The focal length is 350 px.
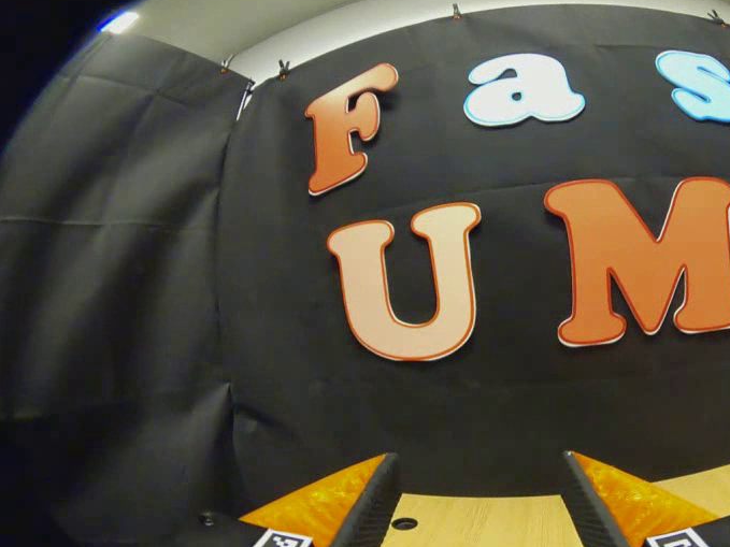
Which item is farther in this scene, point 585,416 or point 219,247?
point 219,247

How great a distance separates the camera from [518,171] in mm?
511

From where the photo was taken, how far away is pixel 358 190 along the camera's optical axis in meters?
0.64

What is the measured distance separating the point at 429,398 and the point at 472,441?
0.12 m

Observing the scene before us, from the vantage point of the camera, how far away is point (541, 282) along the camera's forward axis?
49.0cm

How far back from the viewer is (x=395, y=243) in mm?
602

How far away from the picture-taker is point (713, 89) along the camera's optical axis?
28.4 centimetres

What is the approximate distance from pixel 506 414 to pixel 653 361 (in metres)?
0.28

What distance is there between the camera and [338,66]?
0.71 metres

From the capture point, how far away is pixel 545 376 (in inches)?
18.87

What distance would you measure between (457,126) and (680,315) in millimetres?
545

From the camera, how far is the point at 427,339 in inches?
22.11

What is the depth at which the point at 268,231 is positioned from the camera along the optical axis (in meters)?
0.71

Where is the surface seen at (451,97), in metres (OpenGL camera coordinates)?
(0.137, 0.403, -0.592)

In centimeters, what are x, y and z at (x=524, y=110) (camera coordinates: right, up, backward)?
(24.9, 34.0, -50.1)

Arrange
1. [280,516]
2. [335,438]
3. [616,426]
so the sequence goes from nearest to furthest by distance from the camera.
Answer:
1. [280,516]
2. [616,426]
3. [335,438]

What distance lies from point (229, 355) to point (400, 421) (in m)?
0.43

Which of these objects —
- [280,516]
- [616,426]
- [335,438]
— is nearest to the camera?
[280,516]

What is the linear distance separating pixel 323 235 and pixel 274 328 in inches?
9.12

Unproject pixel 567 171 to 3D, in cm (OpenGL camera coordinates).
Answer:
(31.0, 20.1, -46.6)

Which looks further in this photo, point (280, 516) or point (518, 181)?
point (518, 181)

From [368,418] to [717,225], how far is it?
75.4 centimetres

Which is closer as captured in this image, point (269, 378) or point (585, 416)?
point (585, 416)
